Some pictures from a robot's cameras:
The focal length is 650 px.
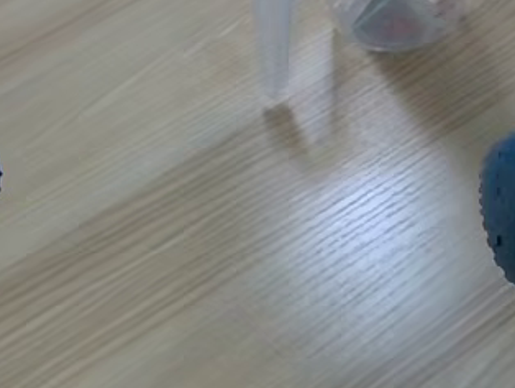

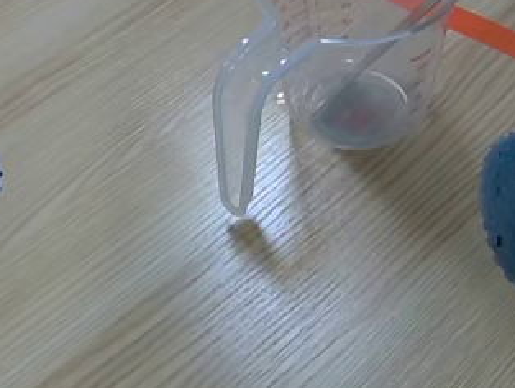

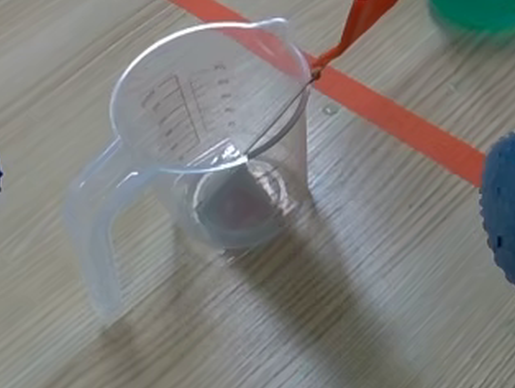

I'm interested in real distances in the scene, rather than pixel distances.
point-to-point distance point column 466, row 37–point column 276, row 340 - 22.1 cm
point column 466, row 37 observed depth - 39.6 cm
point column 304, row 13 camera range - 43.5 cm
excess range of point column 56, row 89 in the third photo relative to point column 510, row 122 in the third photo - 7.8 cm
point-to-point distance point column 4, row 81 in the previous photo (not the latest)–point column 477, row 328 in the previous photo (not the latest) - 31.6 cm
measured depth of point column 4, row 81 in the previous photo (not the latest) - 40.9 cm
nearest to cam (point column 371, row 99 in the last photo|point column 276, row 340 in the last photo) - point column 276, row 340 in the last photo
